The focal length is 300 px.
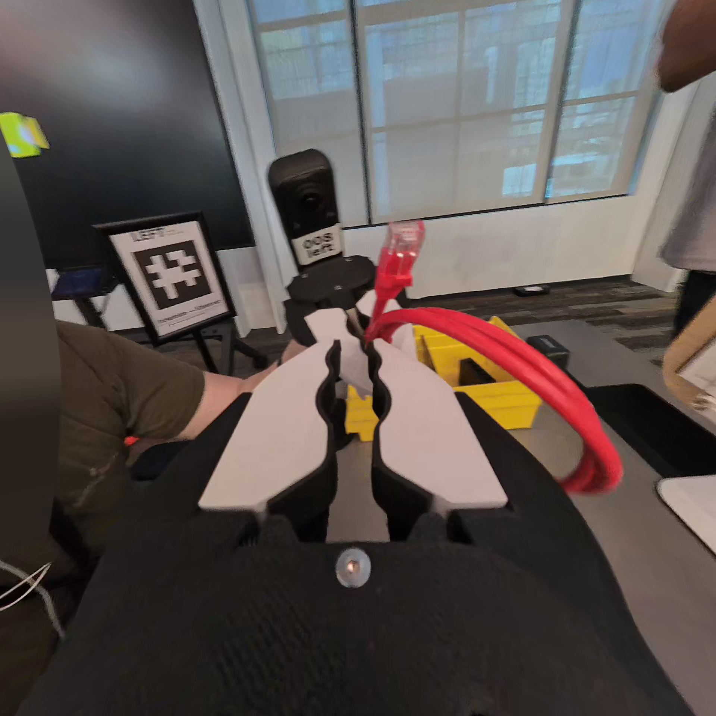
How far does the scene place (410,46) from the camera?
2.19m

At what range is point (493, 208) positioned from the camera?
268.3 cm

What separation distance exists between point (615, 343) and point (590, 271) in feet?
9.57

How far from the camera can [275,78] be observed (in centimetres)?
227.1

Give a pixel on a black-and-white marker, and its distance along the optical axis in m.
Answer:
(170, 275), 0.801 m

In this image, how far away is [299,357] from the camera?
0.370ft

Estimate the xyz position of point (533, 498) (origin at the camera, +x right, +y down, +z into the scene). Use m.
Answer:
(0.038, 0.030, 0.065)

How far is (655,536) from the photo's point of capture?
1.040 feet

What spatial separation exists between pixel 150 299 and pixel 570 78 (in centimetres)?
325.6

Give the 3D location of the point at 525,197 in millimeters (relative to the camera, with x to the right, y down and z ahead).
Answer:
(1470, -1415, 2641)

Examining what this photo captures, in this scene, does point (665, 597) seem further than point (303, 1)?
No

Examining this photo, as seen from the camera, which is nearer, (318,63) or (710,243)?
(710,243)

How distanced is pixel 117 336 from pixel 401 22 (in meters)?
3.00

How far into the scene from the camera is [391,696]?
0.04 meters

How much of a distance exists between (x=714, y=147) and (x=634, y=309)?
2.20m

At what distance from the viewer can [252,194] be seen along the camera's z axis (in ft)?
7.96

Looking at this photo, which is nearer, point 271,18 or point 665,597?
point 665,597

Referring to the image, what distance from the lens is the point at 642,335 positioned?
2002mm
